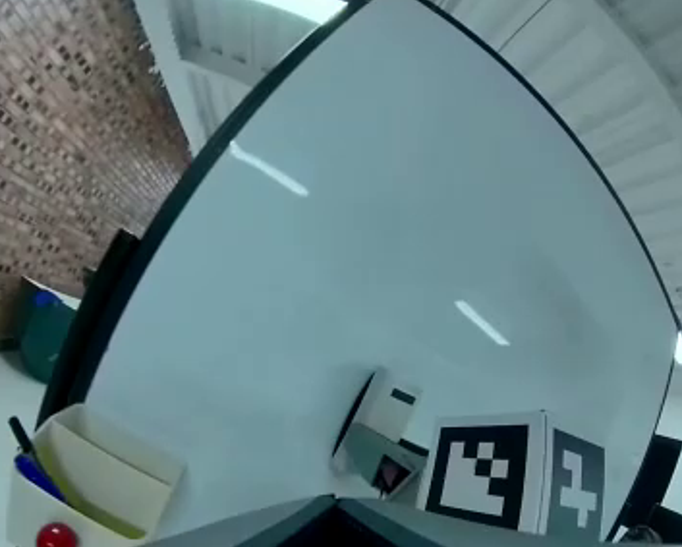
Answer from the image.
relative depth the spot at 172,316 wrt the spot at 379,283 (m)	-0.066
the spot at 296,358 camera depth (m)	0.288
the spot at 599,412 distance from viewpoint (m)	0.428
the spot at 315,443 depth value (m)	0.278
